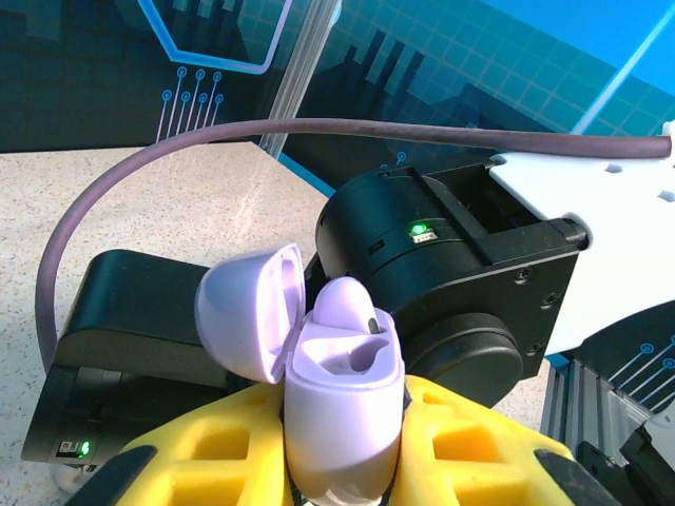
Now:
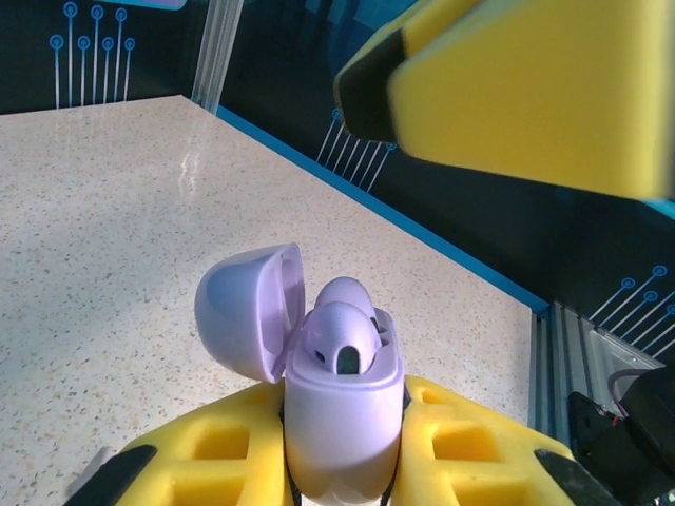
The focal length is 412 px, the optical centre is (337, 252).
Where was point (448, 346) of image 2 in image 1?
hidden
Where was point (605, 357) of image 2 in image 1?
[622, 419]
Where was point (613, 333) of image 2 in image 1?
[632, 397]
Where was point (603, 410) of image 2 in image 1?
[612, 462]
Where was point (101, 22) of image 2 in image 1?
[202, 82]
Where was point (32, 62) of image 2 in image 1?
[146, 110]
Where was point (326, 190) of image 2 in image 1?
hidden
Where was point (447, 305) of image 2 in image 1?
hidden
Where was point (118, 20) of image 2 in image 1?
[214, 80]
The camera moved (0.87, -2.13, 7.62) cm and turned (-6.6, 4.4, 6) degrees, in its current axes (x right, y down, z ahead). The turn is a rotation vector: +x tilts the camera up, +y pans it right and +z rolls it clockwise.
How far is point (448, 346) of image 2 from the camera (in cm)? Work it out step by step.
Match in image 1: hidden, so can't triangulate
Depth: about 48.2 cm
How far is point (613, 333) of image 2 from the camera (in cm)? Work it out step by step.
Match in image 1: (632, 397)
Lens distortion: small
Without the rotation = (632, 397) rotated by (6.6, -4.4, -6) degrees = (589, 313)
Parallax in x = 589 - 613 = -24 px
Pixels from centre = 589 - 337 = 252 px
Depth = (focal length * move right - pixels from centre * move ahead) / parallax = (412 * 0.87 - 252 * 7.62) / (-24) = (358.44 - 1920.24) / (-24) = -1561.8 / (-24) = 65.1 cm
